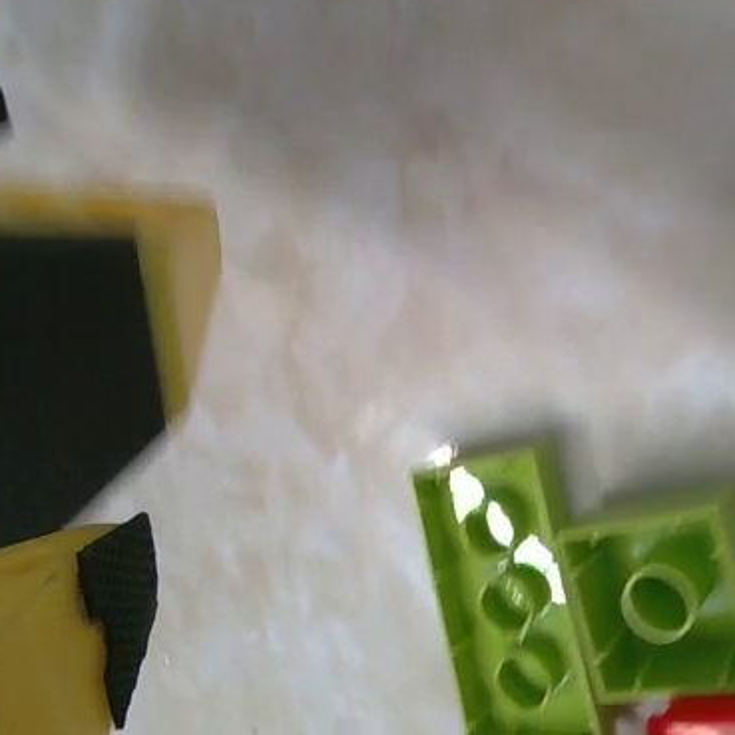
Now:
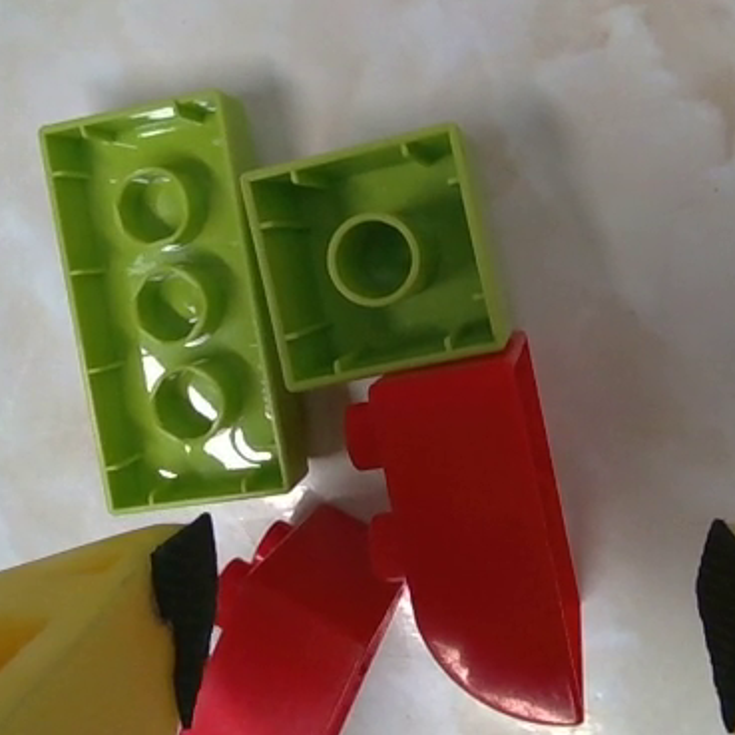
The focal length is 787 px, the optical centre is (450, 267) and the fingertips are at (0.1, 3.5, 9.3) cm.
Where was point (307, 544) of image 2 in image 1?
out of view
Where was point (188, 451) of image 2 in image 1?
[525, 715]
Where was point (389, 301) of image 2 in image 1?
[672, 640]
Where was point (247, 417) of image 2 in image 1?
[569, 694]
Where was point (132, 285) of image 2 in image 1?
[477, 586]
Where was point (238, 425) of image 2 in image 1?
[562, 701]
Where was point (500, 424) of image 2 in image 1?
out of view
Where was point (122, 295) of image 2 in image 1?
[469, 589]
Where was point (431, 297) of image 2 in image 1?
[705, 630]
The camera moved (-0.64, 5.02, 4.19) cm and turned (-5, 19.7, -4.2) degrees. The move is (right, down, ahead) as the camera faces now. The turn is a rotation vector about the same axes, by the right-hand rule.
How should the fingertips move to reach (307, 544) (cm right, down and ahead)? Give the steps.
Match in image 1: out of view, so can't triangulate
Estimated depth ≈ 12.3 cm
Right of the camera = (x - centre x) × depth / focal length = (307 - 450) × 12.3 / 787 = -2.2 cm
Down from the camera = (y - centre y) × depth / focal length = (544 - 267) × 12.3 / 787 = 4.3 cm
From the fingertips = (right, down, depth) - fingertips = (-2.2, 4.3, 12.3) - (0.1, 3.5, 9.3) = (-2.3, 0.8, 3.0) cm
Between the fingers? no
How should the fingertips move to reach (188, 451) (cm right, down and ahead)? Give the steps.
Match in image 1: (525, 715)
Lens distortion: small
Without the rotation = (525, 715) rotated by (5, -19.7, 4.2) degrees = (222, 635)
Disparity in y = 635 - 451 = 184 px
Pixels from centre = 635 - 267 = 368 px
Depth = (focal length × move down - pixels from centre × move ahead) / disparity = (787 × 5.02 - 368 × 4.19) / 184 = (3950.74 - 1541.92) / 184 = 2408.82 / 184 = 13.1 cm
Right of the camera = (x - centre x) × depth / focal length = (188 - 450) × 13.1 / 787 = -4.4 cm
Down from the camera = (y - centre y) × depth / focal length = (451 - 267) × 13.1 / 787 = 3.1 cm
From the fingertips = (right, down, depth) - fingertips = (-4.4, 3.1, 13.1) - (0.1, 3.5, 9.3) = (-4.5, -0.4, 3.8) cm
Between the fingers? no
